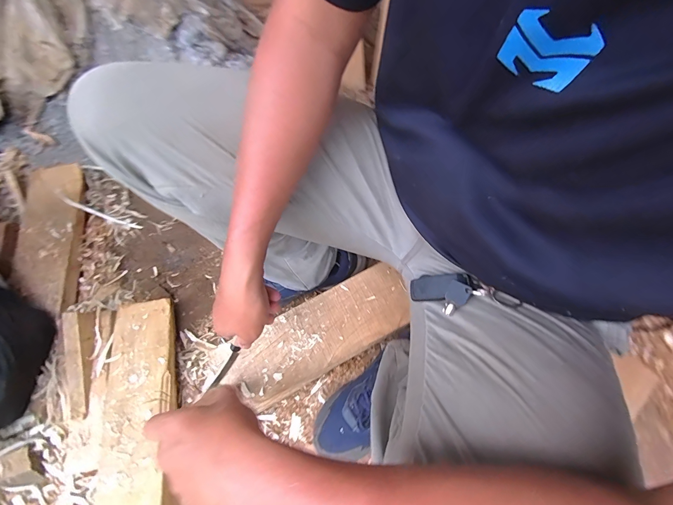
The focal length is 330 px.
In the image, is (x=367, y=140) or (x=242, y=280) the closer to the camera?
(x=242, y=280)

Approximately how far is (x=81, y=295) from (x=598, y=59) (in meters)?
0.902

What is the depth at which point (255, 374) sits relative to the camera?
53.8 centimetres

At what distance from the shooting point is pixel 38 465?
584 mm

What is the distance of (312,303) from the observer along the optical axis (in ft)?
1.901

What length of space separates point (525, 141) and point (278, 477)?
255 millimetres

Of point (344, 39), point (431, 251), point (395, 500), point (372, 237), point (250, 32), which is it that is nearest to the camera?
point (395, 500)

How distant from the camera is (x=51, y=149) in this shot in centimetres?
80.4

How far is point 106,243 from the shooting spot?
740 millimetres

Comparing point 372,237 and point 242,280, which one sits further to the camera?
point 372,237

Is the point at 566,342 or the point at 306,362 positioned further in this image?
the point at 306,362

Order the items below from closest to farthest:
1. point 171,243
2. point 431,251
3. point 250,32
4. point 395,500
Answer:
point 395,500 < point 431,251 < point 171,243 < point 250,32

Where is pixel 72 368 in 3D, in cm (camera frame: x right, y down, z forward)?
(-47.7, 21.0, 59.3)

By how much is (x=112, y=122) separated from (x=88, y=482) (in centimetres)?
64.5

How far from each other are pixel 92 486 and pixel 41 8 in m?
1.021

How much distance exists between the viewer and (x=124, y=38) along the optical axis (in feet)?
2.649

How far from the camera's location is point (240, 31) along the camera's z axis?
82.5 cm

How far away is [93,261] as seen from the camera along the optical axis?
0.723 metres

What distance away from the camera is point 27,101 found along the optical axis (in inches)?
31.69

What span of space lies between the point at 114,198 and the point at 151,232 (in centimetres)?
12.2

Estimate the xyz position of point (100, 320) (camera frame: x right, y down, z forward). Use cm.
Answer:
(-45.6, 13.1, 63.2)

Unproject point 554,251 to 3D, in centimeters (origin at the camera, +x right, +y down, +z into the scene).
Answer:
(14.1, -0.1, 21.1)

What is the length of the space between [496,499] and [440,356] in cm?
16.2
